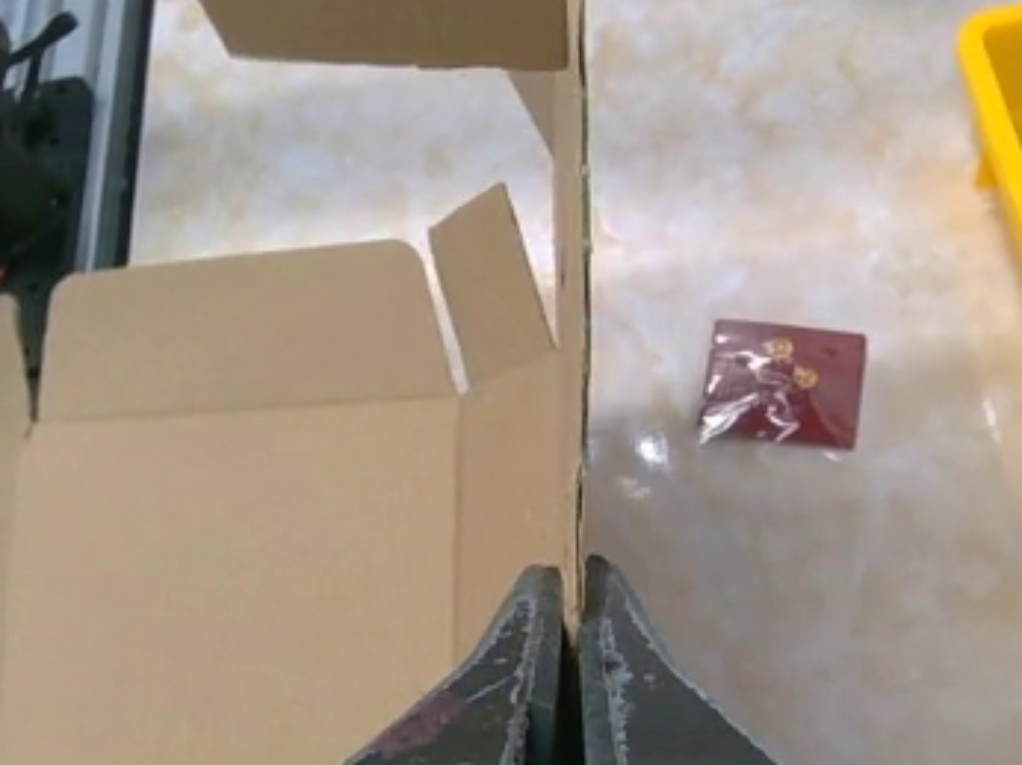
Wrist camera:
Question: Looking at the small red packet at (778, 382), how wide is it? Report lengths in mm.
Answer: 69 millimeters

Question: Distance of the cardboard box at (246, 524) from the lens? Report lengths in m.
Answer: 0.427 meters

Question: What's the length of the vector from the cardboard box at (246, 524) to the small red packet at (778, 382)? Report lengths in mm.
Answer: 240 millimeters

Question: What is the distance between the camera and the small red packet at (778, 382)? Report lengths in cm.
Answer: 52.7 centimeters

